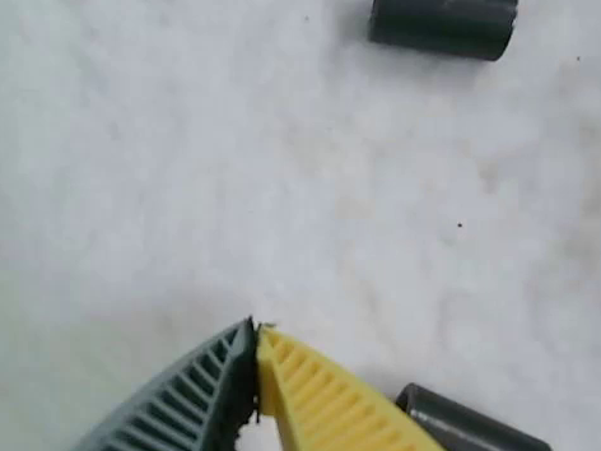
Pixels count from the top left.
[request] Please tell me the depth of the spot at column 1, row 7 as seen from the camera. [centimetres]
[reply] Approximately 15.2 cm.
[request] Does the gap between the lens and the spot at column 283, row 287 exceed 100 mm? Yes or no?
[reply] Yes
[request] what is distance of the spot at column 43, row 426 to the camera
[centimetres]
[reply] The depth is 13.3 cm.
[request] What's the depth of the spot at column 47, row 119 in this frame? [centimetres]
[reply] About 14.6 cm from the camera.
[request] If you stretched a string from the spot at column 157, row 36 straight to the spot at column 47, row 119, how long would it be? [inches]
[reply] Close to 1.4 in.
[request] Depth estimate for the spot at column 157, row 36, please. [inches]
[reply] The depth is 5.9 in.
